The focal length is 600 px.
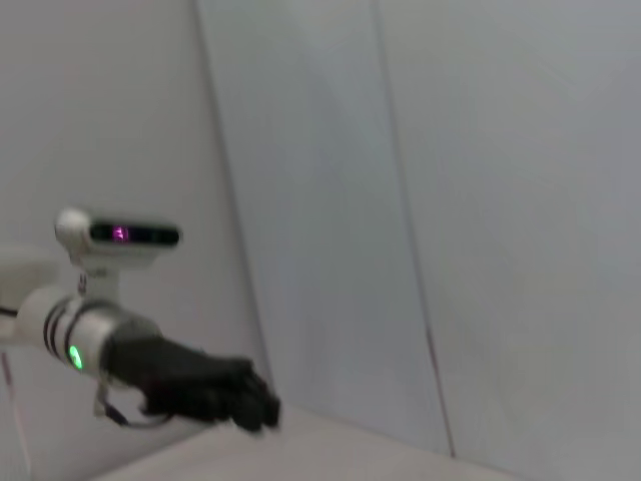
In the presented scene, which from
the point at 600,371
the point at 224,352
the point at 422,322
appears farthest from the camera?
the point at 224,352

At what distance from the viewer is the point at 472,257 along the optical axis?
656 mm

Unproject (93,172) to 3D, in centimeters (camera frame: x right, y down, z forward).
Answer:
(-34.5, -10.2, 90.2)

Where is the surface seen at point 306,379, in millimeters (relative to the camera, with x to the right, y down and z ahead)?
(-32, 218, 965)

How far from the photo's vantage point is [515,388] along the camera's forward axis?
64.9 cm

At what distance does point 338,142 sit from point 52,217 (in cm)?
42.2

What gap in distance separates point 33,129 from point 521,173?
0.659 metres

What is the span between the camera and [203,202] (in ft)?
3.302

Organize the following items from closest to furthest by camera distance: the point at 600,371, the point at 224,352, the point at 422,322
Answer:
the point at 600,371, the point at 422,322, the point at 224,352

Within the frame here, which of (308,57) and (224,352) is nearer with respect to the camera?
(308,57)

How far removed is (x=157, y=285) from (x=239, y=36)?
1.327 ft

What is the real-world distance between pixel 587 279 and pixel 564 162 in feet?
0.356

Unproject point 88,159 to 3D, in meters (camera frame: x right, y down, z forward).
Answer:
(-0.351, -0.121, 0.898)

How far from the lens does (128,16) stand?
0.930 meters

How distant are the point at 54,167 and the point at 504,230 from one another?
0.628 metres

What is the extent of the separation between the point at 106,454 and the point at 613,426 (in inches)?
27.40

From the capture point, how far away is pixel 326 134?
2.660ft

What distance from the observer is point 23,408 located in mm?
843

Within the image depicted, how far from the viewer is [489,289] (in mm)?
648

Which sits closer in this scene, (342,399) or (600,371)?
(600,371)

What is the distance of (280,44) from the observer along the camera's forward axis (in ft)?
2.788

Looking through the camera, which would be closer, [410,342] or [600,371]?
[600,371]

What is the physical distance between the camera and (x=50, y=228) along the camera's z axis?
2.841ft
